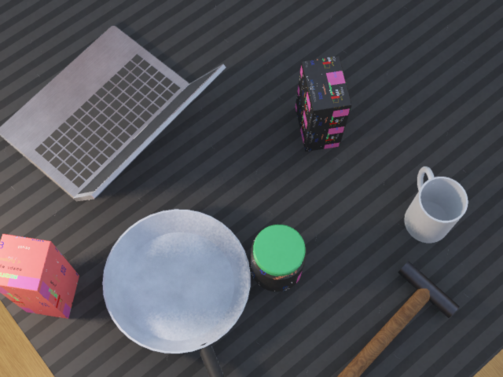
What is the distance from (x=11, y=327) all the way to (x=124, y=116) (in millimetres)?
1009

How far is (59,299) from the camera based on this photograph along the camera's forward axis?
44.21 inches

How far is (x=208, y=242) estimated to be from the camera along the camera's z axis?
4.067 ft

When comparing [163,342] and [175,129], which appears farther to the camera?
[175,129]

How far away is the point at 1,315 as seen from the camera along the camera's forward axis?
6.768 ft

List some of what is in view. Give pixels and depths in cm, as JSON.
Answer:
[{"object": "pan", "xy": [177, 283], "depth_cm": 121.2}, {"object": "laptop", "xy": [100, 114], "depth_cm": 131.7}]

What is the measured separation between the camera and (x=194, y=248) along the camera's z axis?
123.5 cm

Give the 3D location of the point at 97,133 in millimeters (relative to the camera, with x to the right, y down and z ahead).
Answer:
(-277, -99, 1302)

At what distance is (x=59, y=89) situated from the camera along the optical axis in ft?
4.381

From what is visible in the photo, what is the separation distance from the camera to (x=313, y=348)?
1.180 m

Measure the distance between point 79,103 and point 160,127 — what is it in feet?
0.882

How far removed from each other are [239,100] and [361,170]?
0.858ft

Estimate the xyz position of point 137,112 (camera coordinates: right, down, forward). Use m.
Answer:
(-0.207, -0.139, 1.319)

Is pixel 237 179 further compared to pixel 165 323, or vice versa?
pixel 237 179

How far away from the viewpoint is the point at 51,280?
3.502 feet

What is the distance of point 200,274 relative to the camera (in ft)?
3.998

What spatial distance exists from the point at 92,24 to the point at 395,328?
2.637 feet

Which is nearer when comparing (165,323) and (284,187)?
(165,323)
